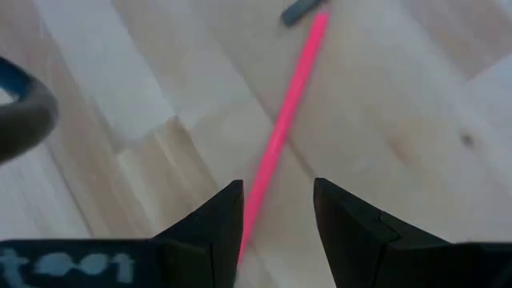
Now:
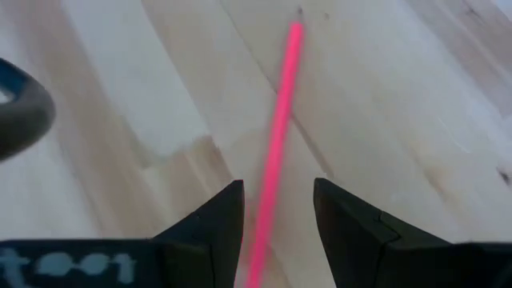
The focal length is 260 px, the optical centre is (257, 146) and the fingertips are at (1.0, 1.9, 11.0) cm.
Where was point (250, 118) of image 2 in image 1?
[214, 97]
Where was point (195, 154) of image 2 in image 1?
[165, 138]
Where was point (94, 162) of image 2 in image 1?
[71, 152]
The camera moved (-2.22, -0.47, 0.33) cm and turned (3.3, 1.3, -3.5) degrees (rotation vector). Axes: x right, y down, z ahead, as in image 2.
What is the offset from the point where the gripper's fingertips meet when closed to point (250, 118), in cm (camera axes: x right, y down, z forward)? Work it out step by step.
Same point in image 1: (214, 97)
Lens distortion: small
Corrected for the turn = (214, 97) rotated by (-3.3, -1.3, 3.5) degrees = (211, 110)
Parallax in x = 211 − 250 = -39 px
Pixels from centre = 211 − 257 = -46 px
Depth = (focal length × move right − pixels from centre × move ahead) / parallax = (260 × (-2.22) − (-46) × 0.33) / (-39) = (-577.2 − (-15.18)) / (-39) = -562.02 / (-39) = 14.4 cm
Right of the camera = (x − centre x) × depth / focal length = (250 − 257) × 14.4 / 260 = -0.4 cm
Down from the camera = (y − centre y) × depth / focal length = (118 − 146) × 14.4 / 260 = -1.6 cm
Offset = (right, down, depth) − fingertips = (-0.4, -1.6, 14.4) − (1.0, 1.9, 11.0) = (-1.4, -3.5, 3.4) cm
Between the fingers? no
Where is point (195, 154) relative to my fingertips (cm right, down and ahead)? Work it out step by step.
Same point in image 1: (165, 138)
Lens distortion: small
Corrected for the turn = (165, 138) rotated by (-3.3, -1.3, 3.5) degrees = (159, 147)
Parallax in x = 159 − 195 = -36 px
Pixels from centre = 159 − 257 = -98 px
Depth = (focal length × move right − pixels from centre × move ahead) / parallax = (260 × (-2.22) − (-98) × 0.33) / (-36) = (-577.2 − (-32.34)) / (-36) = -544.86 / (-36) = 15.1 cm
Right of the camera = (x − centre x) × depth / focal length = (195 − 257) × 15.1 / 260 = -3.6 cm
Down from the camera = (y − centre y) × depth / focal length = (154 − 146) × 15.1 / 260 = 0.5 cm
Offset = (right, down, depth) − fingertips = (-3.6, 0.5, 15.1) − (1.0, 1.9, 11.0) = (-4.6, -1.4, 4.1) cm
Between the fingers? no
